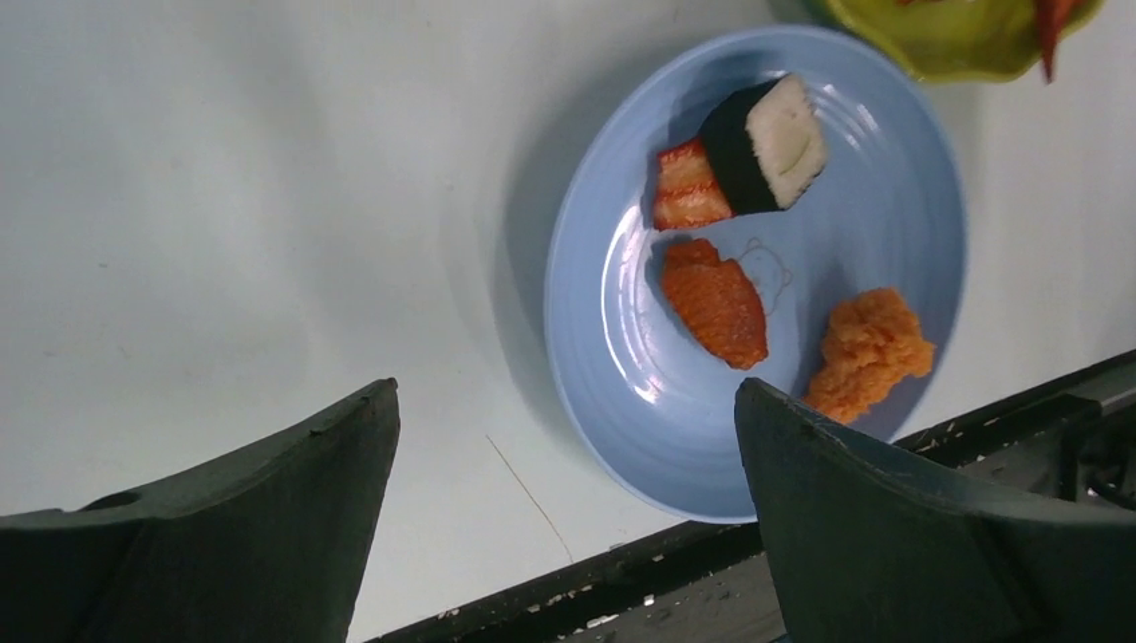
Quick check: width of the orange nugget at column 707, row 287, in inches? 1.3 inches
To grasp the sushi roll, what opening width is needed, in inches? 1.8 inches
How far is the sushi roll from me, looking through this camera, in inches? 8.0 inches
